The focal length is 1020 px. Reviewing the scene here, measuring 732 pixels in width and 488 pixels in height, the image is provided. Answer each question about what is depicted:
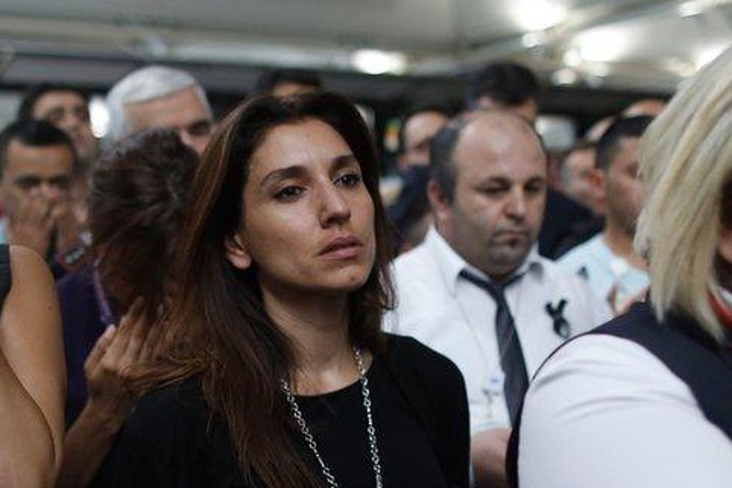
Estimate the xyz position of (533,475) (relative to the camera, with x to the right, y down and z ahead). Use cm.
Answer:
(20, 27, 118)

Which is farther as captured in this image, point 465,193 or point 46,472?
point 465,193

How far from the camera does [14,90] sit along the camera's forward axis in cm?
1009

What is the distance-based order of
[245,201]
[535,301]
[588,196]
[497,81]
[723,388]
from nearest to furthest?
1. [723,388]
2. [245,201]
3. [535,301]
4. [497,81]
5. [588,196]

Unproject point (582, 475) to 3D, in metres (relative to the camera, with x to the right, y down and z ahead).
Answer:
(0.23, 0.25, 1.09)

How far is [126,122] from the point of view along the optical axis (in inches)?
160

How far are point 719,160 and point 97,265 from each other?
1895 millimetres

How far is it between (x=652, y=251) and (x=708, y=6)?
420 inches

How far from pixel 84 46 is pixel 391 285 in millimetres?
9495

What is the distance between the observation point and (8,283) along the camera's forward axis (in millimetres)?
1616

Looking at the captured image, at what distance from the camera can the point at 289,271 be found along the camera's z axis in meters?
2.03

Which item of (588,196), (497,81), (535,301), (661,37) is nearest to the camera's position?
(535,301)

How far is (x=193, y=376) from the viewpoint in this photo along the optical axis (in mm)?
1939

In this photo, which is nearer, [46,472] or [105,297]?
[46,472]

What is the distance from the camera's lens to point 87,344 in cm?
273

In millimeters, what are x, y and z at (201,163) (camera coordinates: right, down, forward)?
(-350, -169, 2176)

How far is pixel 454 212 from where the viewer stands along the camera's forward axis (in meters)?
3.42

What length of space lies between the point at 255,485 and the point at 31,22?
9.82m

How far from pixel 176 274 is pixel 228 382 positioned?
33 centimetres

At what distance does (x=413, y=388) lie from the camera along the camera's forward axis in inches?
81.5

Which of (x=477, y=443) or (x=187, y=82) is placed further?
(x=187, y=82)

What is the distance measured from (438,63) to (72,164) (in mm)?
9824

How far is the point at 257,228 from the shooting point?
2.08 m
